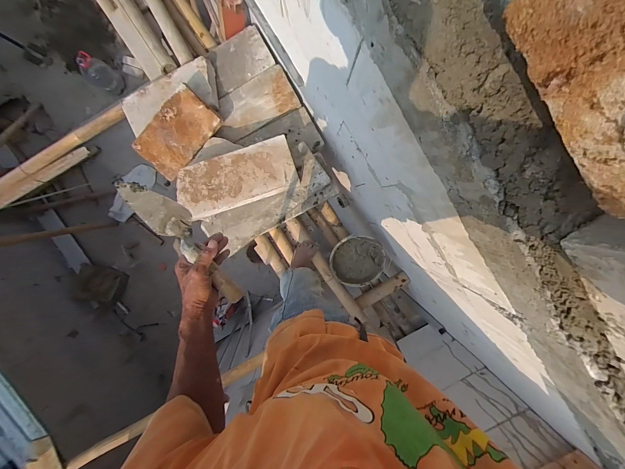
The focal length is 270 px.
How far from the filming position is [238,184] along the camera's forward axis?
1080 mm

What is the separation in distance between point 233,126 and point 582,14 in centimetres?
125.3

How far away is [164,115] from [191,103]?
12.3 centimetres

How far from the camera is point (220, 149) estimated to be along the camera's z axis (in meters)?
1.189

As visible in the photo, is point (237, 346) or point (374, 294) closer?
point (374, 294)

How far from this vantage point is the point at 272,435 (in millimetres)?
223

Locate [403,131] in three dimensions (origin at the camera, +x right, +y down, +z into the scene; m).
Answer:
(0.180, -0.204, 0.532)

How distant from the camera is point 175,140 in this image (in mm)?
1182

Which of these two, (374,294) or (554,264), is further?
(374,294)

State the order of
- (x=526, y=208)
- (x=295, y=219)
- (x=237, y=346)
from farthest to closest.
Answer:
(x=237, y=346), (x=295, y=219), (x=526, y=208)

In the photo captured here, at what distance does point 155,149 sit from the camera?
3.900 ft

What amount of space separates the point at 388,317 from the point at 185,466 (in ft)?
4.583

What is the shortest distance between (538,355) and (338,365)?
1.575ft

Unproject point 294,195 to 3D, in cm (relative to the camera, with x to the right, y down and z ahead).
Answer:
(-7.9, -16.9, 117.8)

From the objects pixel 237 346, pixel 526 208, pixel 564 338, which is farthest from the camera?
pixel 237 346

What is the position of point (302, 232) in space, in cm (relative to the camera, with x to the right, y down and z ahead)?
(-5.0, -0.8, 136.6)

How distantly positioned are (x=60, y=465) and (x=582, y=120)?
281.9cm

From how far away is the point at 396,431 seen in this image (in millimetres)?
238

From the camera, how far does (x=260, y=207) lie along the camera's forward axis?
121.4 centimetres

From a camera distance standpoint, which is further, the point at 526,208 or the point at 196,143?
the point at 196,143

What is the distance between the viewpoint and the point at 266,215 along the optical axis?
1.204 meters

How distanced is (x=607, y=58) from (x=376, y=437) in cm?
34.8

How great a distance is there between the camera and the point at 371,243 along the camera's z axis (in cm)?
134.1
